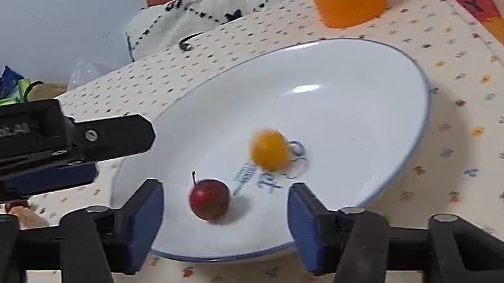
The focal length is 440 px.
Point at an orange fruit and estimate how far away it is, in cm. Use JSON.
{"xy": [268, 147], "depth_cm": 26.3}
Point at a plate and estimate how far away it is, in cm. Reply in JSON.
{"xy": [357, 75], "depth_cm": 29.0}
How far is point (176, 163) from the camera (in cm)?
31.1
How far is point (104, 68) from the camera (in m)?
1.839
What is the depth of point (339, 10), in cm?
42.1
